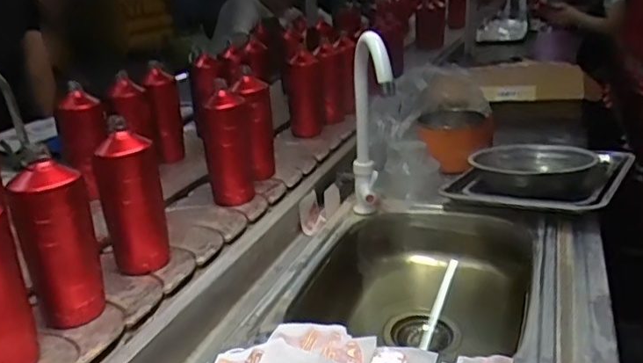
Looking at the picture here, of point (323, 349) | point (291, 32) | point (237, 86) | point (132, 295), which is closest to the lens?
point (323, 349)

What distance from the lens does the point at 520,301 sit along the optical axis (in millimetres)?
917

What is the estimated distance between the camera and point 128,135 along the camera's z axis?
805mm

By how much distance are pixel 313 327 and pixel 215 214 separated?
0.43m

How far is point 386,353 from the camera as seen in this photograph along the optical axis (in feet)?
2.06

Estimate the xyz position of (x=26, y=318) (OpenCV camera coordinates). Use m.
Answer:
(-0.331, 0.154, 0.652)

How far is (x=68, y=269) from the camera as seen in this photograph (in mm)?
709

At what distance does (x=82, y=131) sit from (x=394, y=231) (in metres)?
0.65

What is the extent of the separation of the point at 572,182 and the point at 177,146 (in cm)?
88.3

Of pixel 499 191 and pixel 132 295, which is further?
pixel 499 191

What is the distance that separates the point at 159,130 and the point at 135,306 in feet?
2.15

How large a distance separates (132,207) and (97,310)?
0.15 m

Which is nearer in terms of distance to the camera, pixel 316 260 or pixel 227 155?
pixel 316 260

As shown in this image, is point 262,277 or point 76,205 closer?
point 76,205

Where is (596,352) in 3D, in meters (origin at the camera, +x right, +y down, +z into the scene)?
(0.299, 0.185, 0.641)

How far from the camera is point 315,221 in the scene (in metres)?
1.14

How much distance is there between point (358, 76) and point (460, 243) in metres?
0.37

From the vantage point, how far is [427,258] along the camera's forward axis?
38.96 inches

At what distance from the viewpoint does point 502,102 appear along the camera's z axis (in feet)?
5.77

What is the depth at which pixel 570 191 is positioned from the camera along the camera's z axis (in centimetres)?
103.0

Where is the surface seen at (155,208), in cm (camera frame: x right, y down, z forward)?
(-24.6, 4.0, 85.8)

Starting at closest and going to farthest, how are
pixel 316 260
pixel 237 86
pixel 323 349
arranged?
1. pixel 323 349
2. pixel 316 260
3. pixel 237 86

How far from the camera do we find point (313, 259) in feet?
3.00
